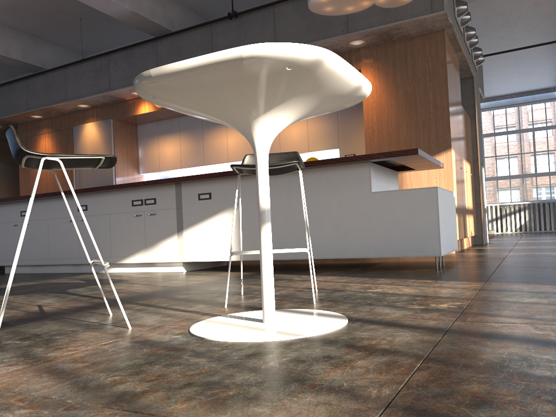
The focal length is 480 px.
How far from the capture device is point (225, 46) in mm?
6638

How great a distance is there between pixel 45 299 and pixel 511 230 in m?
13.1

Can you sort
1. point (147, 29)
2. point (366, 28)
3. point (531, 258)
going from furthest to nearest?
point (147, 29)
point (366, 28)
point (531, 258)

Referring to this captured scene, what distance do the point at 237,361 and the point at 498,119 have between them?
14505 mm

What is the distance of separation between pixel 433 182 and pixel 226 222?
2670 millimetres

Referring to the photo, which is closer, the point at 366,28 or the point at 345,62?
the point at 345,62

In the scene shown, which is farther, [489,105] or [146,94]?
[489,105]

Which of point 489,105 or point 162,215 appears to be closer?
point 162,215

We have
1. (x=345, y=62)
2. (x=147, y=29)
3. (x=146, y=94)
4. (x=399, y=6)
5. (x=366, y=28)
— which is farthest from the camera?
(x=147, y=29)

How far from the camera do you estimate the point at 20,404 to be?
1095mm

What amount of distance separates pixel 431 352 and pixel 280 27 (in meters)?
5.70

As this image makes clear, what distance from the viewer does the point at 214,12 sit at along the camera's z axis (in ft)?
25.5

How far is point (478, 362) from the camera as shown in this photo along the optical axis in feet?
4.08

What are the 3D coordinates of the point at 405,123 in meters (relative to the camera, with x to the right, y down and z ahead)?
(1.34, -1.19, 6.01)

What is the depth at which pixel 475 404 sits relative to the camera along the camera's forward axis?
0.96 metres

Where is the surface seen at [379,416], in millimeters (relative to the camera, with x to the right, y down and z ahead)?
(157, 382, 929)

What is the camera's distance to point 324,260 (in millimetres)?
5622

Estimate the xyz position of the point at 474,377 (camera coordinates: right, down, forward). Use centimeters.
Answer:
(41, 37, 113)

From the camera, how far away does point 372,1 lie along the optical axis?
192 inches

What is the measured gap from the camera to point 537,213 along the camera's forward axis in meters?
13.4

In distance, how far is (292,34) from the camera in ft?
20.3

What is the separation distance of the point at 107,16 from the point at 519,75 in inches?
378

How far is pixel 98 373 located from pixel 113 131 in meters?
7.67
